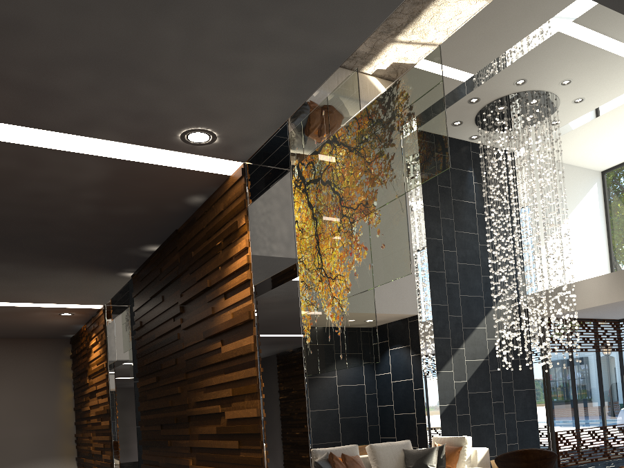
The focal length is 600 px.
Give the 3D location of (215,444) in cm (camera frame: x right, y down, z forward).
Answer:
(-65, 138, 380)

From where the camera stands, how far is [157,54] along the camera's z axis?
2.67 meters

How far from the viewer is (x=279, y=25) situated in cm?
256

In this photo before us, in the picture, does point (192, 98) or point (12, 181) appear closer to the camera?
point (192, 98)

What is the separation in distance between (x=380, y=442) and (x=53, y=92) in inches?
342

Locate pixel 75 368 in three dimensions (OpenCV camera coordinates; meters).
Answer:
(-3.70, 2.07, 9.15)

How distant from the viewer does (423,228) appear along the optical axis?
10201 mm

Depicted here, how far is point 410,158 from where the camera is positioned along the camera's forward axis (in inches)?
170

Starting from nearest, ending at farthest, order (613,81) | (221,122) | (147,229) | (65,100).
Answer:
(65,100) < (221,122) < (147,229) < (613,81)

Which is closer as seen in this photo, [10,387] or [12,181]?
[12,181]

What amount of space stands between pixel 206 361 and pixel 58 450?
252 inches

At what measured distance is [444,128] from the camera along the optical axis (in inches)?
160

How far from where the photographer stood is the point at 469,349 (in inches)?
394

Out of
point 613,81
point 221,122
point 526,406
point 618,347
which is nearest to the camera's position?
point 221,122

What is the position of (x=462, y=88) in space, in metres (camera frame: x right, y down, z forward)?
(2.22, -2.07, 9.57)

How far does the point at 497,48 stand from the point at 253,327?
6617mm

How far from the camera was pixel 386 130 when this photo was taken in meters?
4.62

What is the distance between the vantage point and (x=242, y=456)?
342cm

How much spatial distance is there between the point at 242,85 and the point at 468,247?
8.30 meters

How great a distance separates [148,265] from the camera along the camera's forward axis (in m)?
5.47

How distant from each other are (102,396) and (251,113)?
5360 mm

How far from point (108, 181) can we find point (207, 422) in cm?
168

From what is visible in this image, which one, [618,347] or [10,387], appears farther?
[618,347]
